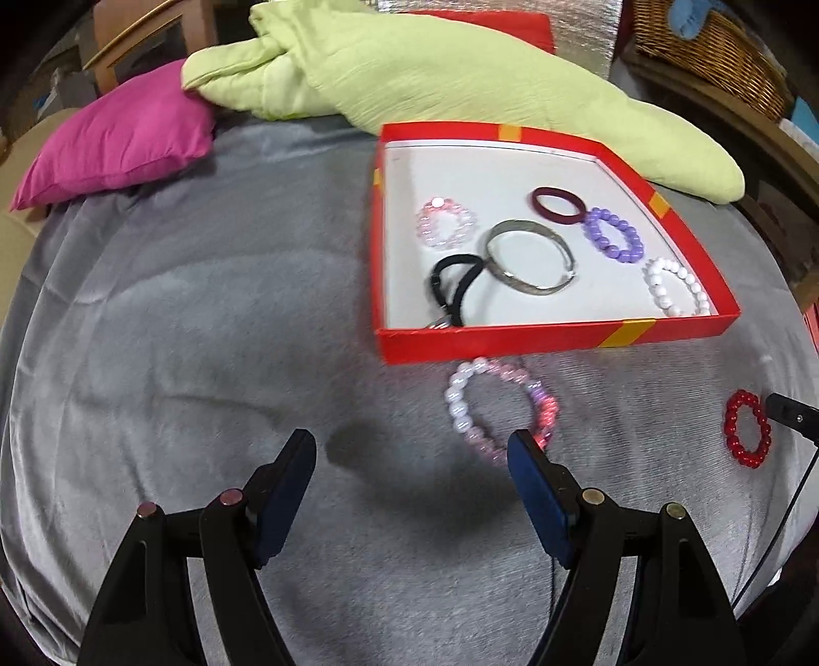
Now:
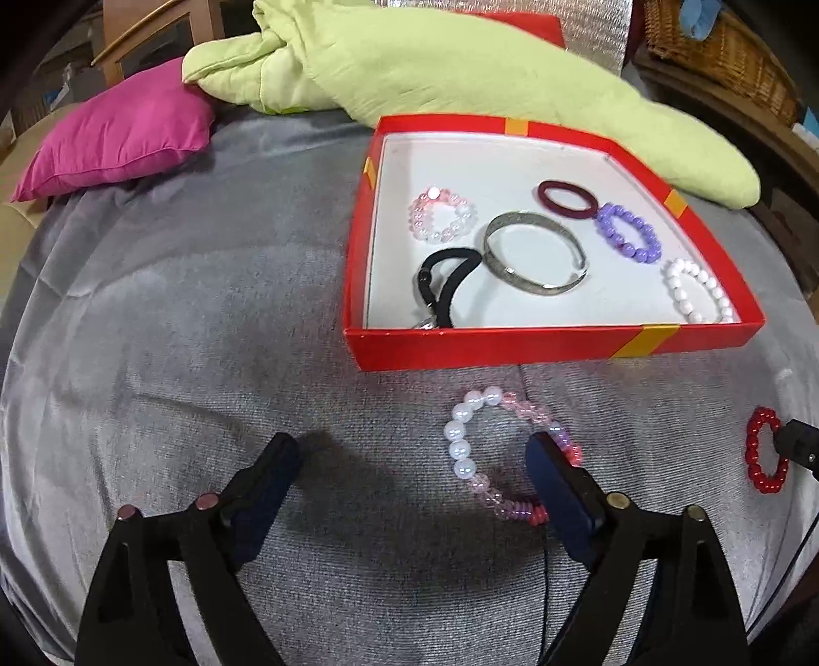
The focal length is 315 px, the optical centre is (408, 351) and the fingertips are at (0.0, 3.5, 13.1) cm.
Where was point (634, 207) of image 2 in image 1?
[619, 210]
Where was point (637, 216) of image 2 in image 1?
[621, 219]
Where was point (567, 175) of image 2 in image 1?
[558, 181]
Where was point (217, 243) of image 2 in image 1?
[235, 248]
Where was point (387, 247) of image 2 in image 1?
[399, 253]
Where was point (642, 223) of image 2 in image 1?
[626, 225]
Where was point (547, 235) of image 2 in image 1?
[540, 240]
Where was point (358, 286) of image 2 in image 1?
[380, 290]
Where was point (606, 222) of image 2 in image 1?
[593, 225]
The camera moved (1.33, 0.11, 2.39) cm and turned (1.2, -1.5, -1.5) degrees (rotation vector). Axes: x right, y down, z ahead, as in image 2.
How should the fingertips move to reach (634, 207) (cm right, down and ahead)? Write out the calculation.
In image 1: (619, 210)
Lens distortion: too large to triangulate
Depth by eye ≈ 20.2 cm
Right of the camera ≈ 19.9 cm
Down from the camera ≈ -12.6 cm
Offset = (right, down, depth) - fingertips = (19.9, -12.6, 20.2) - (0.0, 3.5, 13.1) = (19.9, -16.1, 7.1) cm
If I closed now, would that point be between the fingertips? no
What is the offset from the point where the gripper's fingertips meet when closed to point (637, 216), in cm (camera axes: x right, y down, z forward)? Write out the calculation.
In image 1: (621, 219)
Lens distortion: too large to triangulate
Depth by eye ≈ 17.7 cm
Right of the camera ≈ 17.5 cm
Down from the camera ≈ -10.3 cm
Offset = (right, down, depth) - fingertips = (17.5, -10.3, 17.7) - (0.0, 3.5, 13.1) = (17.5, -13.8, 4.6) cm
If I closed now, would that point be between the fingertips? no
